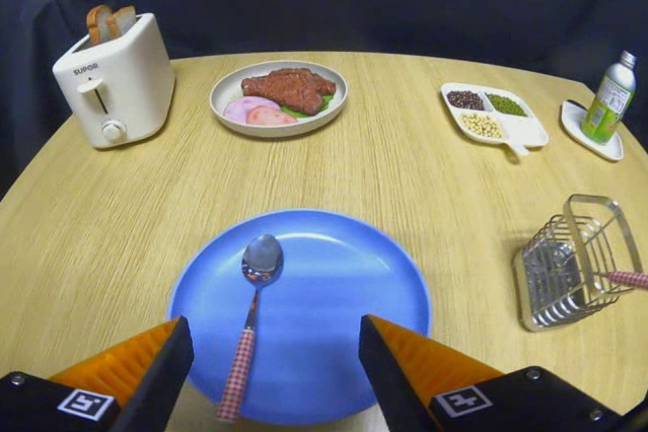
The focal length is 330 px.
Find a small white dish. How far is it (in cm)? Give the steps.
Position in the image: (224, 93)
Opposite edges: (209, 98), (346, 98)
Apparent span = 346 - 209 = 137 px
Physical span ≈ 20.3 cm
Distance from the camera = focal length × physical span / apparent span = 330 × 20.3 / 137 = 48.9 cm
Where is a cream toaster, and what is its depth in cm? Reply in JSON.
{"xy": [117, 80], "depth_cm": 35.8}
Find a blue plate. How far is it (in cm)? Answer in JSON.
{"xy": [351, 276], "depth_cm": 26.5}
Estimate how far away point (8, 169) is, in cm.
73.7
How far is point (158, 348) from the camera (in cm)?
11.3
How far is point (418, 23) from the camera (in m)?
0.579
